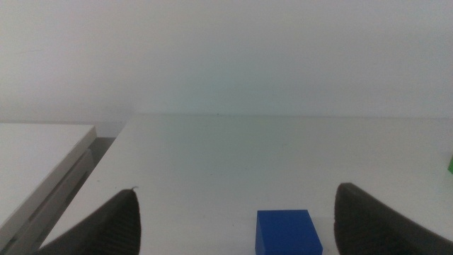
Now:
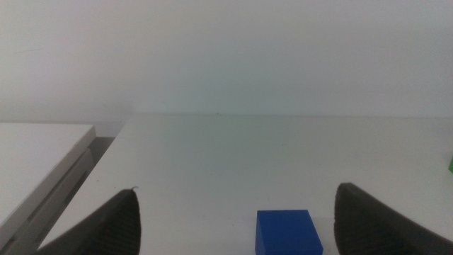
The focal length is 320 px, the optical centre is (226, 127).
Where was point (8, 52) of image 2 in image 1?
[9, 53]
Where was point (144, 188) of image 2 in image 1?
[145, 188]
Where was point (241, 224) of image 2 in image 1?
[241, 224]
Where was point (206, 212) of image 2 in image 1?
[206, 212]
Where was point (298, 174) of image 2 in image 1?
[298, 174]
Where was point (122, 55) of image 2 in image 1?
[123, 56]
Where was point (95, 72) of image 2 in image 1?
[96, 73]
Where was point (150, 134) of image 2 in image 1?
[150, 135]
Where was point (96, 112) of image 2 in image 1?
[97, 113]
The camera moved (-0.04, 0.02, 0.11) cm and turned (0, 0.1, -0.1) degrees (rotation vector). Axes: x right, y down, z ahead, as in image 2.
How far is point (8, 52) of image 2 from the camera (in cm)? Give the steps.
Same point in image 1: (9, 53)
Lens distortion: small
Without the rotation = (9, 53) rotated by (0, -0.1, 0.1) degrees = (8, 53)
Shift in y = 53 - 52 = 1 px, too small to triangulate
Estimated depth: about 59.2 cm
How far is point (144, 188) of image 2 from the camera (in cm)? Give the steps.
Same point in image 1: (145, 188)
Lens distortion: small
Without the rotation = (145, 188) rotated by (0, -0.1, 0.1) degrees = (144, 188)
Shift in x = 144 - 144 = 0 px, too small to triangulate
Estimated depth: about 42.9 cm
